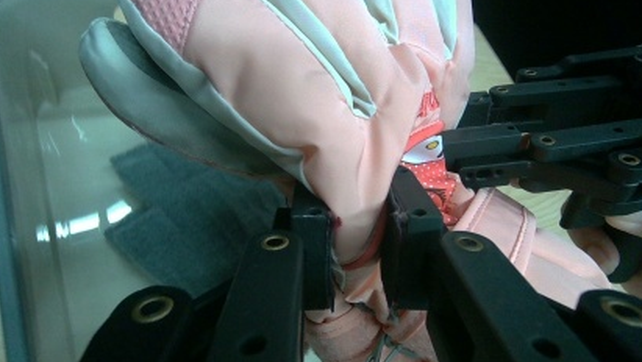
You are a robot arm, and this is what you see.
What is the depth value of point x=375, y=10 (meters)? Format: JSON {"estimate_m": 0.087}
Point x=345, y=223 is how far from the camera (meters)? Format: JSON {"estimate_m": 0.083}
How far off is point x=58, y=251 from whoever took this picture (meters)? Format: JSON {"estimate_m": 0.174}
